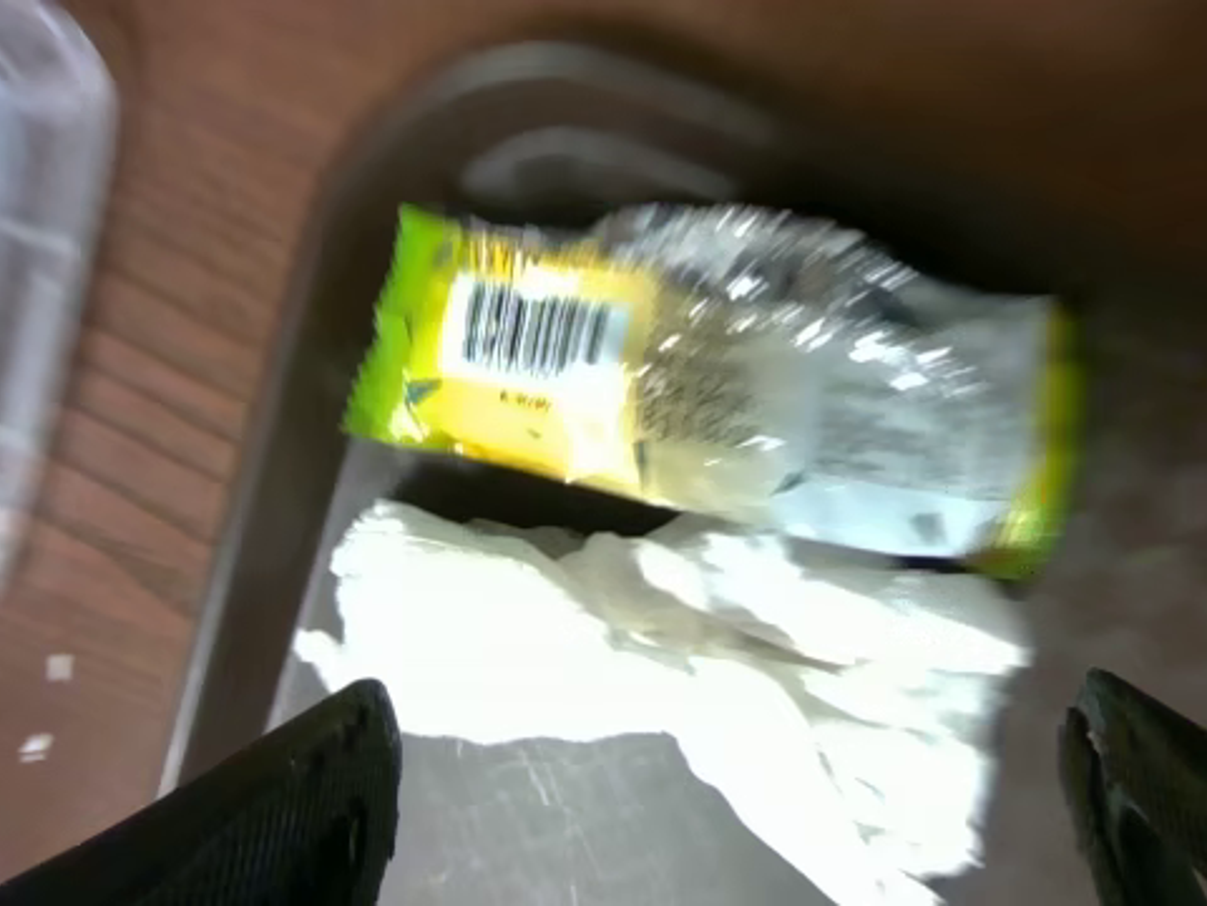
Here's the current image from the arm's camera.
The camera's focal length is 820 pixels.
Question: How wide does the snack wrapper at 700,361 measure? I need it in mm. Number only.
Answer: 55

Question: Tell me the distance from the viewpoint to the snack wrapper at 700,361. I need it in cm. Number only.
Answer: 13.9

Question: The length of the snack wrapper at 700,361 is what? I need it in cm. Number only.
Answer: 12.8

